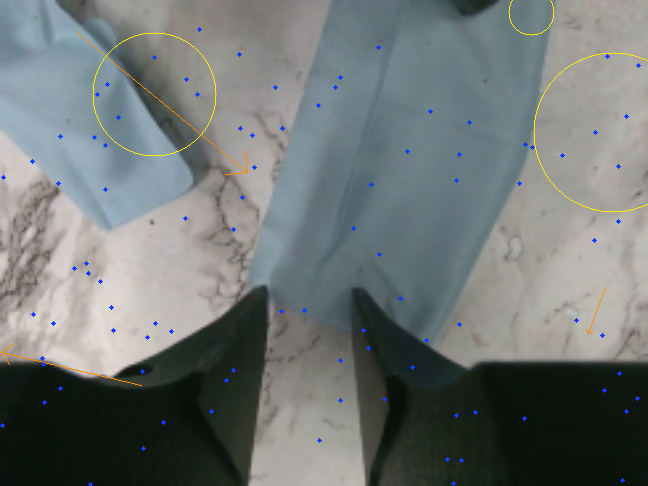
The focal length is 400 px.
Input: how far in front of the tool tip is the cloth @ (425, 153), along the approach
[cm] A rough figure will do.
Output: 3 cm.
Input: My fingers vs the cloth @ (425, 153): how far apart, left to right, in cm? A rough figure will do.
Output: 4 cm to the right, approximately.
